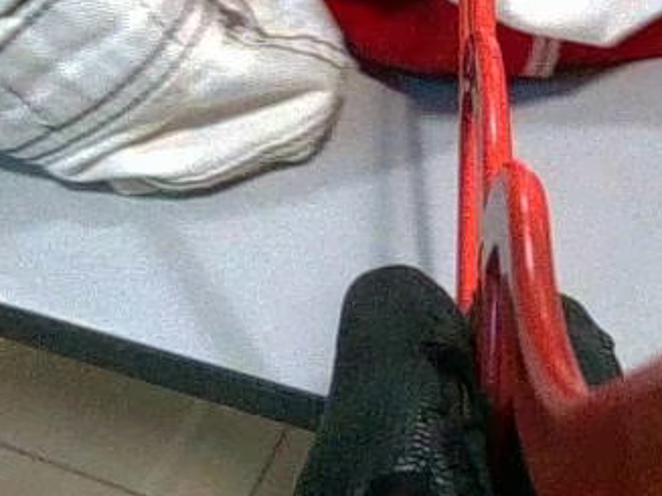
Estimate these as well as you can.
Give me the direct distance from point (x=100, y=41) to point (x=142, y=312). (in millimeters) No need to be exact. Number only.
64
How far is point (x=177, y=292) located from point (x=608, y=276) in millimeters? No need to be exact. Number only.
102
What's the range from the camera to point (x=94, y=345) in millimeters? No need to be exact. Number only.
199
Tell me the distance between the camera and point (x=100, y=41). (in millimeters) No need to be exact. Number only.
195
Estimate the camera's range to point (x=65, y=223). (in millimeters) No need to be exact. Number only.
217
